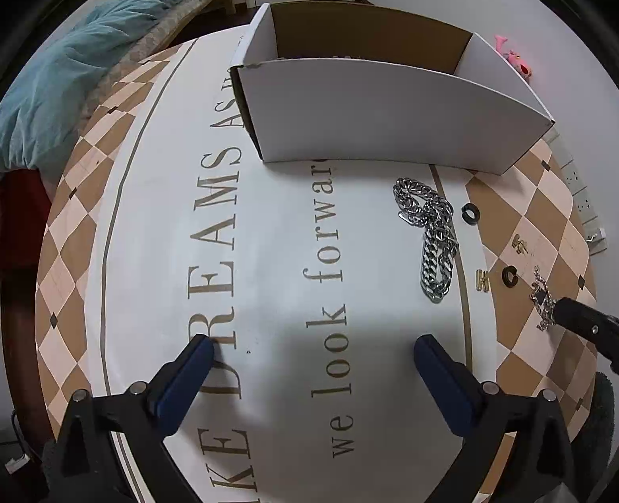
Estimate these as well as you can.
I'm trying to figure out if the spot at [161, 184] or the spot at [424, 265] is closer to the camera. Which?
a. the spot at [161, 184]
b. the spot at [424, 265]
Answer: b
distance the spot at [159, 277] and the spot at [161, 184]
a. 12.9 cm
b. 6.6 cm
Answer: b
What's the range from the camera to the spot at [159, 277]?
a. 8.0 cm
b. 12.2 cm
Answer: b
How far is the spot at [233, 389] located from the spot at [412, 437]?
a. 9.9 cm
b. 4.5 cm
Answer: a
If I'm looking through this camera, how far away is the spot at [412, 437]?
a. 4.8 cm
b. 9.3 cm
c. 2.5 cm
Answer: b
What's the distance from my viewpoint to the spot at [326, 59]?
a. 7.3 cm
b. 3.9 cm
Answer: a
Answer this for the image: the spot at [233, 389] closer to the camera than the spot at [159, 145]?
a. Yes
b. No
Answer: a
